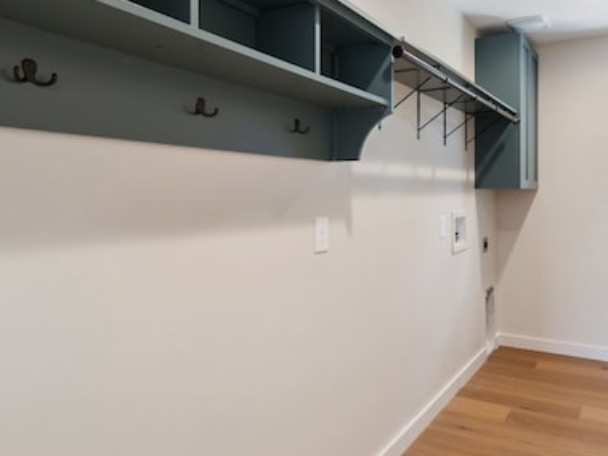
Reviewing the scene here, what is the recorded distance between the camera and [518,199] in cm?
376

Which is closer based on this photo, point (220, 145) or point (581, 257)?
point (220, 145)

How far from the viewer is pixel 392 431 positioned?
2.34 m

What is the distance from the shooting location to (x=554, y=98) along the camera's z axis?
354 cm

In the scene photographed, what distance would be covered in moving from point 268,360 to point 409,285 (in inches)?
42.1

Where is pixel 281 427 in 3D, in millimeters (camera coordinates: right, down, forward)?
(-61, 654, 1672)

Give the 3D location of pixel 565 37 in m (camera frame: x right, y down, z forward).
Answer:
(1.98, -1.44, 3.36)

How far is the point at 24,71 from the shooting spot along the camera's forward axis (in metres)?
0.97

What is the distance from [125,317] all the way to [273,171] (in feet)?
2.04

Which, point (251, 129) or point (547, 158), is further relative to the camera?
point (547, 158)

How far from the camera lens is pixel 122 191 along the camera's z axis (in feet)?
3.86

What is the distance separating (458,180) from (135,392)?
7.76 feet

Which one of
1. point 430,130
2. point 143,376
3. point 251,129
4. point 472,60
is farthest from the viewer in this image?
point 472,60

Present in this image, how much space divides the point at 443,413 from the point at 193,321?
1985 mm

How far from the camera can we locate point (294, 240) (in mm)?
1684

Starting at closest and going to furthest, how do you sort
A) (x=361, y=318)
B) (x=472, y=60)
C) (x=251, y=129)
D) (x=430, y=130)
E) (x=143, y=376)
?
(x=143, y=376)
(x=251, y=129)
(x=361, y=318)
(x=430, y=130)
(x=472, y=60)

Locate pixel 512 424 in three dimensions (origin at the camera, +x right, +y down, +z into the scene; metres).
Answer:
(1.16, 1.09, 2.61)

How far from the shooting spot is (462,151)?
308cm

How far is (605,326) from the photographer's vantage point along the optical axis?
3.45 metres

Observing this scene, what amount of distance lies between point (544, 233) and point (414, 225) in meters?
1.82

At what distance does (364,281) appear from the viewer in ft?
6.82

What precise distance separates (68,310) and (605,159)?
361cm

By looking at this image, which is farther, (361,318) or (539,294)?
(539,294)
